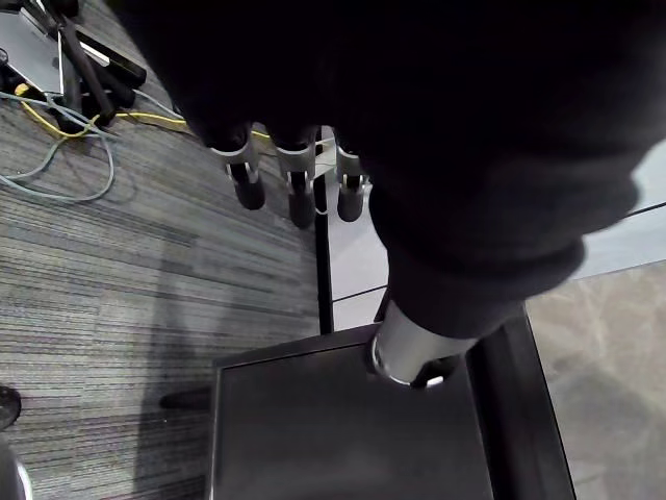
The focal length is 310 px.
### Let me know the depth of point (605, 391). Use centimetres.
Roughly 52.2 cm.

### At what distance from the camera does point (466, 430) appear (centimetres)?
Roughly 22.7 cm.

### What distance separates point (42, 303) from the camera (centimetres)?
Roughly 48.8 cm.

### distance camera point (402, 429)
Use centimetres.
Roughly 26.0 cm.

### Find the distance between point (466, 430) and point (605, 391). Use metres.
Roughly 0.464 m.

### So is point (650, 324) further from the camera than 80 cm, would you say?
No.

